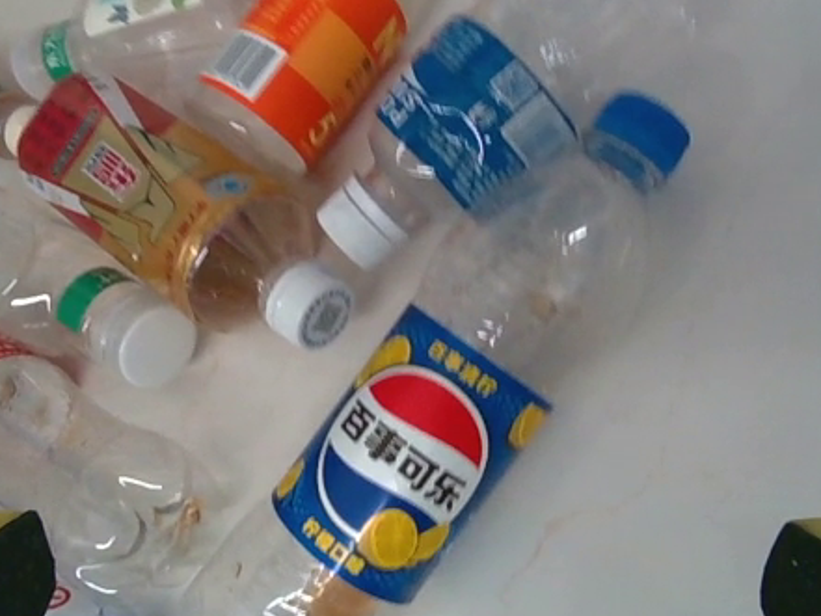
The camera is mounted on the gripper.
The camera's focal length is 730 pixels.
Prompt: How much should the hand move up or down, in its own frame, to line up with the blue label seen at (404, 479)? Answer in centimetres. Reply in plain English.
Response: Go 7.1 centimeters down.

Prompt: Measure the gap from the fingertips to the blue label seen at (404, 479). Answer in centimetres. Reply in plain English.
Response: Estimated at 11.9 centimeters.

